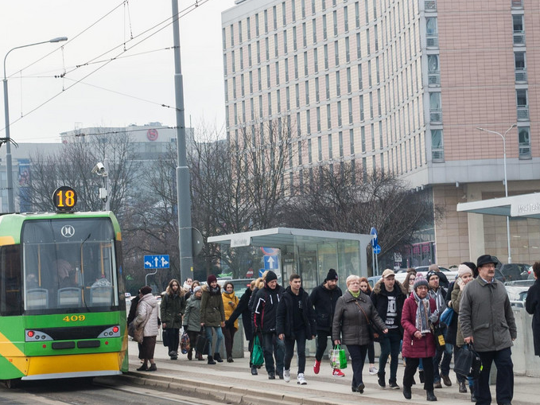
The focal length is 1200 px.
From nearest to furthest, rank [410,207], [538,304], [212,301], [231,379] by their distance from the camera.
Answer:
[538,304] → [231,379] → [212,301] → [410,207]

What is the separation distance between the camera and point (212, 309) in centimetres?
2274

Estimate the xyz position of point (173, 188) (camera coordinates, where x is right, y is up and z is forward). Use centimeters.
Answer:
(-558, 83, 7001)

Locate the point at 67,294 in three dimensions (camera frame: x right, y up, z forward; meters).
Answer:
(-3.19, -1.46, 19.08)

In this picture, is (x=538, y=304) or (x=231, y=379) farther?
(x=231, y=379)

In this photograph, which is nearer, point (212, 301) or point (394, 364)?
point (394, 364)

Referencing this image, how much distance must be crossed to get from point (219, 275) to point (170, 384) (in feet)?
126

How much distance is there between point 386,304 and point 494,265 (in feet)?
12.3

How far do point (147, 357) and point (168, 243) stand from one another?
137ft

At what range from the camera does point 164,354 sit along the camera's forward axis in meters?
27.9

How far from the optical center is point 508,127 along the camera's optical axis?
78.3 meters

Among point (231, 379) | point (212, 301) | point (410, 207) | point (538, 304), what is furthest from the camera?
point (410, 207)

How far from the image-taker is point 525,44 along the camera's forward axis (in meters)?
78.0

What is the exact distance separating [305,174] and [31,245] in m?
48.0

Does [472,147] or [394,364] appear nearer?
[394,364]

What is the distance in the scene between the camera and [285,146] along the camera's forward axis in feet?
197

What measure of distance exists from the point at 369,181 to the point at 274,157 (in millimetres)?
9111

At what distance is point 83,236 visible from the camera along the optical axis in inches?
769

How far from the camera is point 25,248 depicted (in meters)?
19.2

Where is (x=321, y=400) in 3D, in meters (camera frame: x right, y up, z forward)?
(0.64, -2.43, 14.76)

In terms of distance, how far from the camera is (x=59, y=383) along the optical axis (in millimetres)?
21582

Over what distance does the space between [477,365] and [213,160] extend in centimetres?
4576

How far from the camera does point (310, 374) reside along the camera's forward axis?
2001 centimetres
